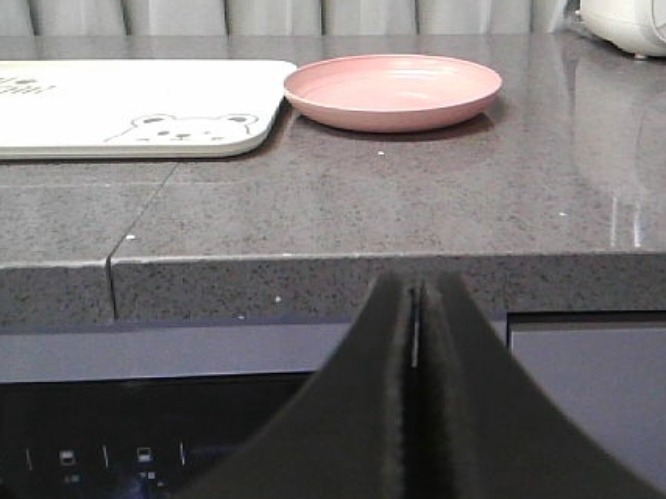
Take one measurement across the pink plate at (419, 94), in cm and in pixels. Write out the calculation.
Actual size ≈ 18.0 cm
Edges: (286, 94), (498, 94)
Size in pixels = 498 - 286 = 212 px
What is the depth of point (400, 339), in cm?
9.4
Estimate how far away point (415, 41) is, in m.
1.007
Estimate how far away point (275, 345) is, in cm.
47.0
